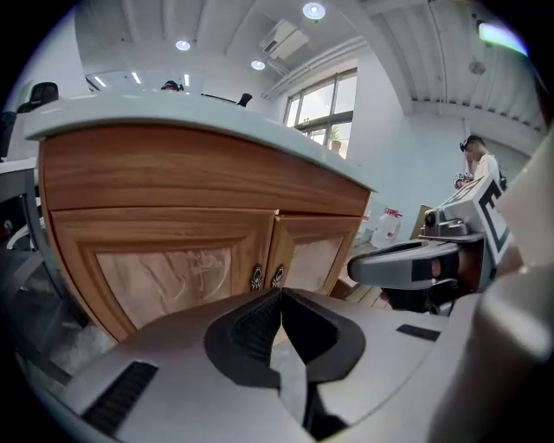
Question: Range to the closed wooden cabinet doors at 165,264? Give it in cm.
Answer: Roughly 11.5 cm.

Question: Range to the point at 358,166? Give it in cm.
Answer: Roughly 235.1 cm.

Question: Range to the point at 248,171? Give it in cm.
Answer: Roughly 13.2 cm.

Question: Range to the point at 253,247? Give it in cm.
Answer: Roughly 16.8 cm.

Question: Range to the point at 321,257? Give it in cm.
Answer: Roughly 29.2 cm.

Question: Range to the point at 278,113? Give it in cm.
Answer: Roughly 461.4 cm.

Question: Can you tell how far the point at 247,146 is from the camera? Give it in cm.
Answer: Roughly 12.1 cm.

